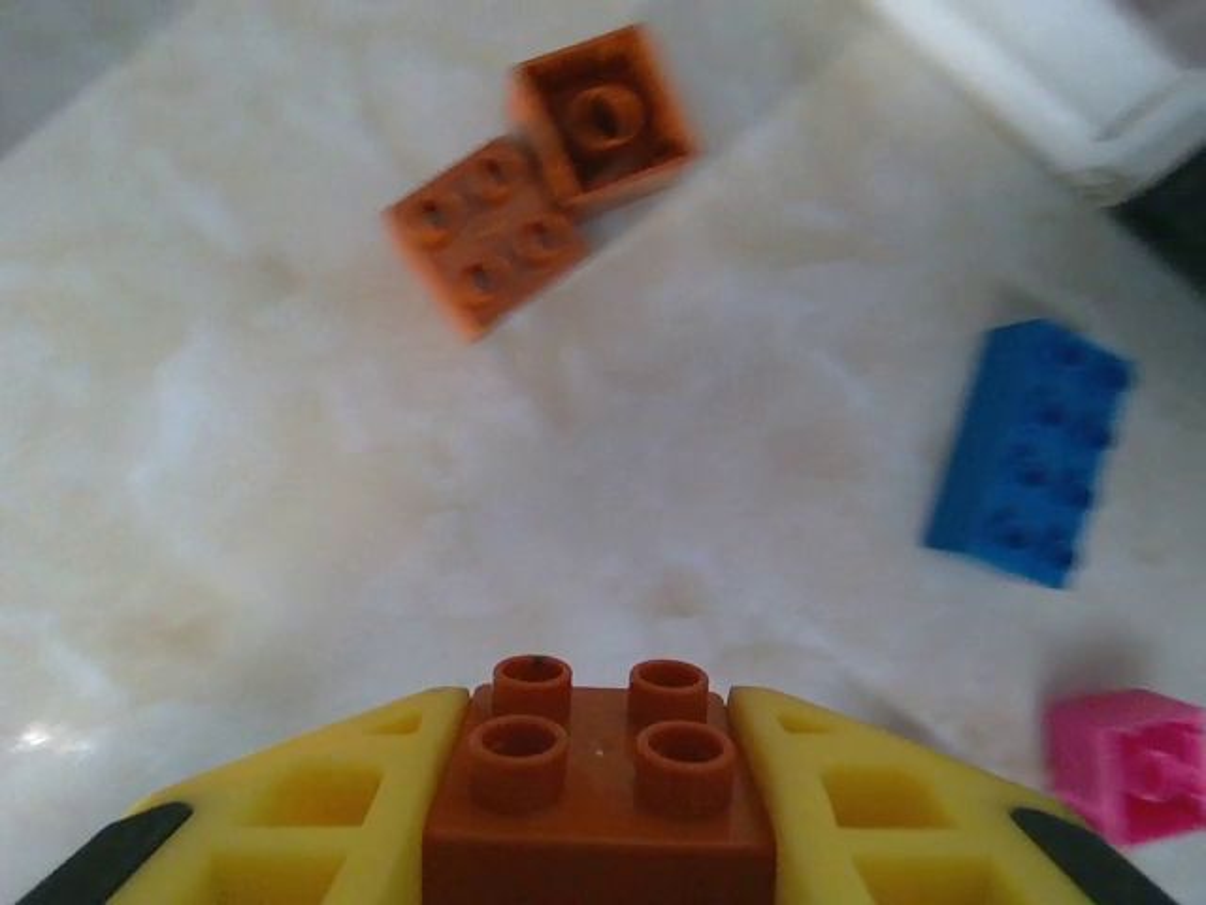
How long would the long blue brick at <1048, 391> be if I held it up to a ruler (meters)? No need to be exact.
0.06 meters

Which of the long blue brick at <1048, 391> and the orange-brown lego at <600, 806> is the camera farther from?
The long blue brick

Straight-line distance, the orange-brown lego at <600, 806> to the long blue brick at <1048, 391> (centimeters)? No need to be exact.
17 centimeters

